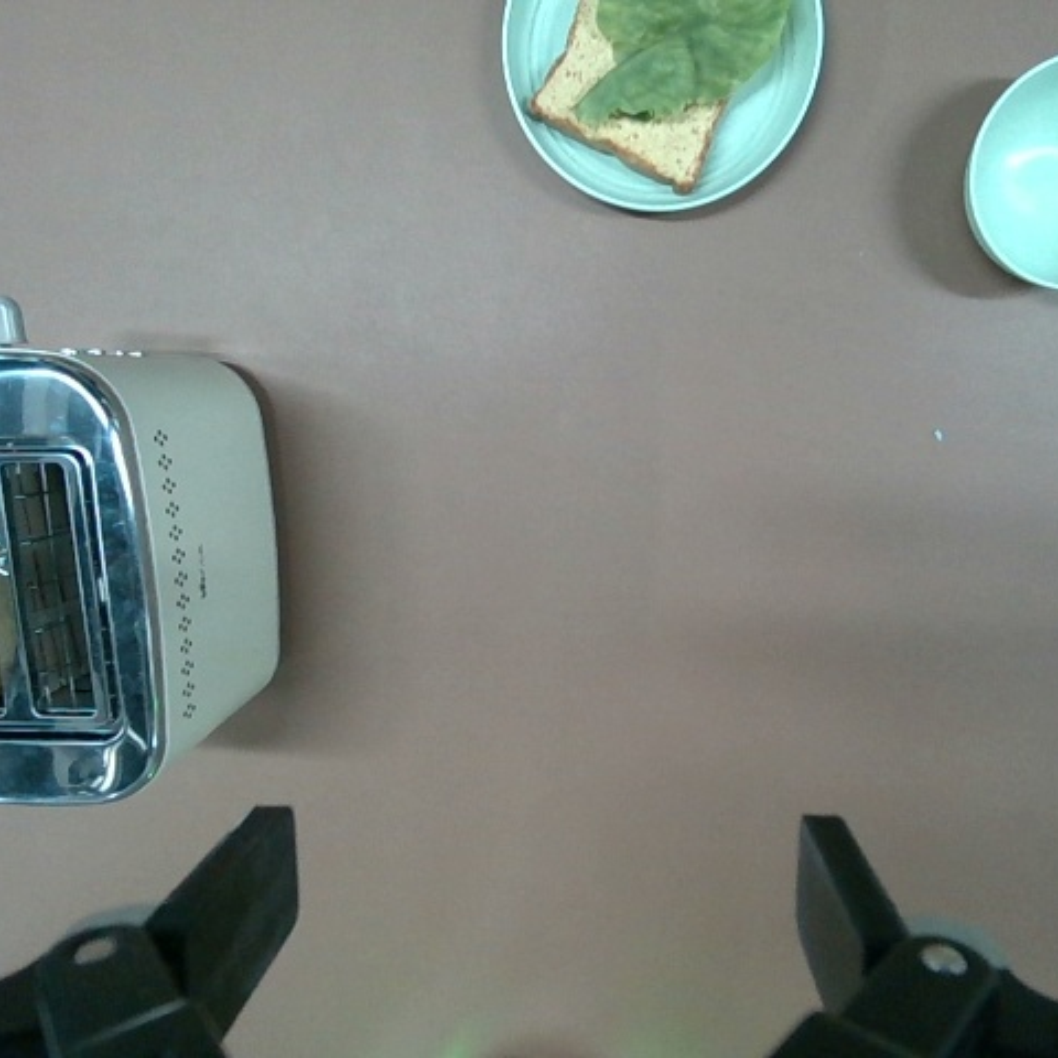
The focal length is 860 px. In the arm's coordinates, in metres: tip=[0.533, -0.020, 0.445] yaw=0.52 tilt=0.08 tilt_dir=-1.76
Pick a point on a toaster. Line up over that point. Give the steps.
Toaster: at (106, 463)
Where the gripper would land: (621, 532)
Error right in the image ≈ -0.258 m
Error up in the image ≈ 0.062 m
Image right, in the arm's axes = (cos(yaw), sin(yaw)) = (cos(0.52), sin(0.52)) = (0.868, 0.497)
Image up, in the arm's axes = (-sin(yaw), cos(yaw)) = (-0.497, 0.868)
Move = error right × image right + error up × image up = -0.258 × (0.868, 0.497) + 0.062 × (-0.497, 0.868) = (-0.255, -0.074) m
New position = tip + move = (0.533, -0.020) + (-0.255, -0.074) = (0.278, -0.094) m
Distance to move = √((-0.255)² + (-0.074)²) = 0.266 m
Lined up before moving (within 0.02 m)? 0.266 ≥ 0.02, so no
